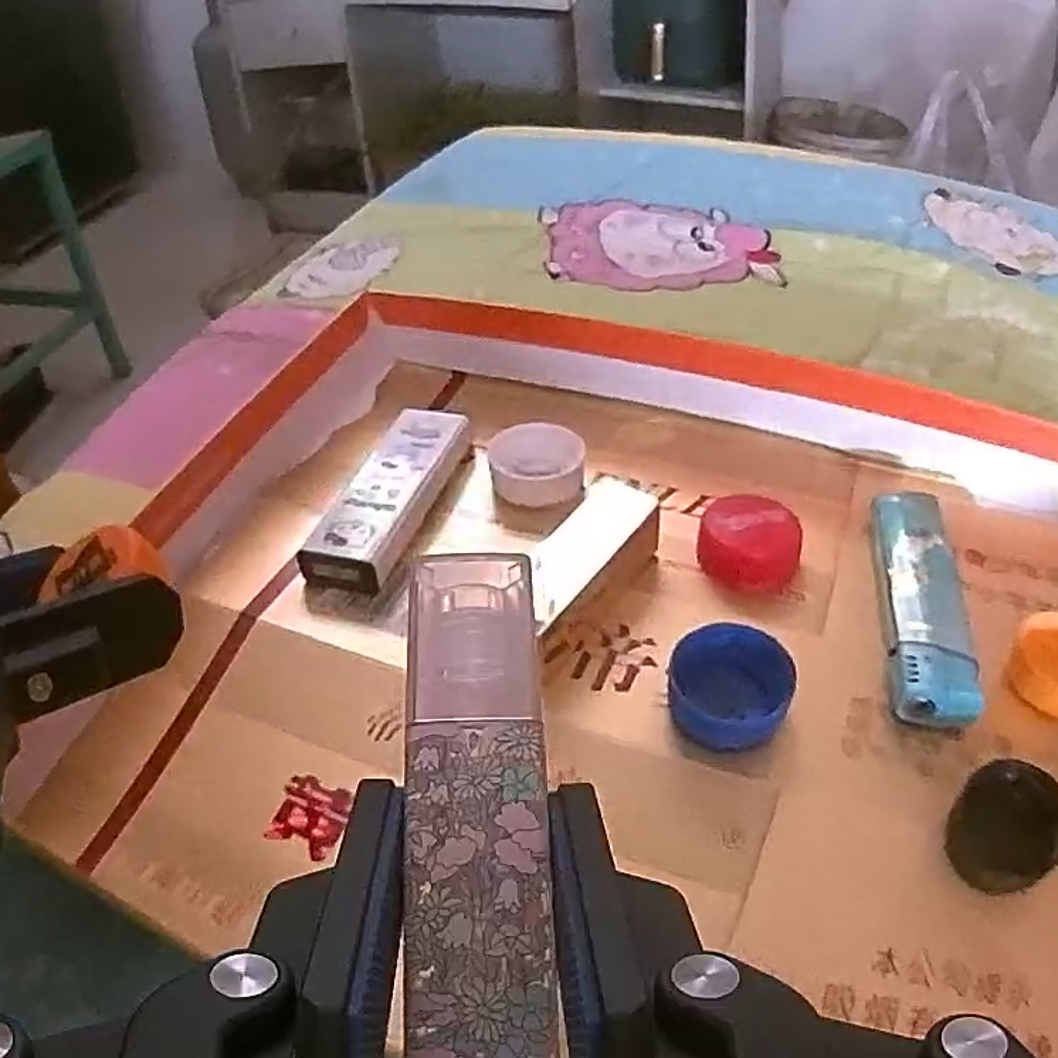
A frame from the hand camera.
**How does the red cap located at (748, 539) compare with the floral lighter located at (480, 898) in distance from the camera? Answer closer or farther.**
farther

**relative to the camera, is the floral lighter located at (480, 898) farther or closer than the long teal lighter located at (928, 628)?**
closer

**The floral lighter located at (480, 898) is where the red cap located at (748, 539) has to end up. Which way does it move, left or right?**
left

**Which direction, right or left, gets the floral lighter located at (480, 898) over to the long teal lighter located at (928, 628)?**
right

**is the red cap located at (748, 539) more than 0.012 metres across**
yes

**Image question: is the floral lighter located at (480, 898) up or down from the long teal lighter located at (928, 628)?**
down

